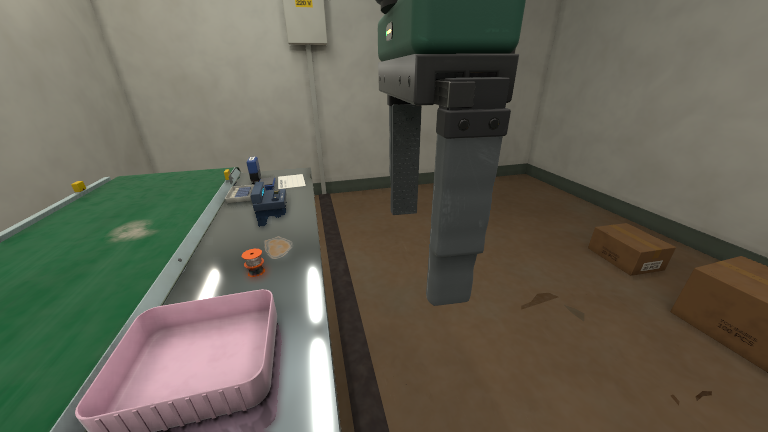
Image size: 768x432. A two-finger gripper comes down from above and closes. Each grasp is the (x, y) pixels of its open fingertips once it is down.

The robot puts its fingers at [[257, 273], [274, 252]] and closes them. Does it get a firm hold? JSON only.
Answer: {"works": false, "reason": "slips"}

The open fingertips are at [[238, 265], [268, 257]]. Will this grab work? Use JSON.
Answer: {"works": true}

